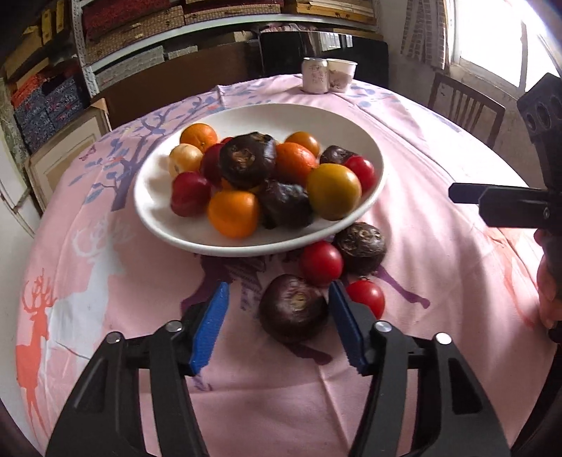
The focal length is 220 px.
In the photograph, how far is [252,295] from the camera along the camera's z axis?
143mm

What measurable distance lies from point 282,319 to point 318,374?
0.042 m

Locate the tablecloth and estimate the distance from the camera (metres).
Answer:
(105, 288), 0.146 metres

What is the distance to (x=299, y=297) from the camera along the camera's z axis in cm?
12.3

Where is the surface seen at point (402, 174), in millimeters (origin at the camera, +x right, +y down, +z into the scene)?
(148, -68, 221)

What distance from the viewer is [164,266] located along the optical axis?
0.162 m

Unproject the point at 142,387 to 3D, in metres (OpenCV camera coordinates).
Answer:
(-0.093, 0.107, 0.097)

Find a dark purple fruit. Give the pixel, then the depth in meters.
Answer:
(293, 308), 0.118 meters

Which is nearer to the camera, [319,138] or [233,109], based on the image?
[319,138]

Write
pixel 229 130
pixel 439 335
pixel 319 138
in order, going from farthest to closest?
pixel 229 130 → pixel 319 138 → pixel 439 335

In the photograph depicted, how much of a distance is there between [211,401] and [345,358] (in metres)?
0.087

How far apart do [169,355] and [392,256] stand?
162mm

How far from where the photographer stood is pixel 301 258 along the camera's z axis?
135 mm

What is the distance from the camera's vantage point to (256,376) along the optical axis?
108 mm

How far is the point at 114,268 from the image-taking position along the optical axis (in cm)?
16.0

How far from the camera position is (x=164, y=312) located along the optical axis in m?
0.136

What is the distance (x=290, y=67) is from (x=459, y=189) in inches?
46.72

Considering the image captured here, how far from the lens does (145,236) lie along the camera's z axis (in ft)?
0.603

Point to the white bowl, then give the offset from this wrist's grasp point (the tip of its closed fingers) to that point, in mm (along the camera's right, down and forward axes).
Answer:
[351, 123], offset (91, -169, 103)

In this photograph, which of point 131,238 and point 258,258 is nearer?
point 258,258
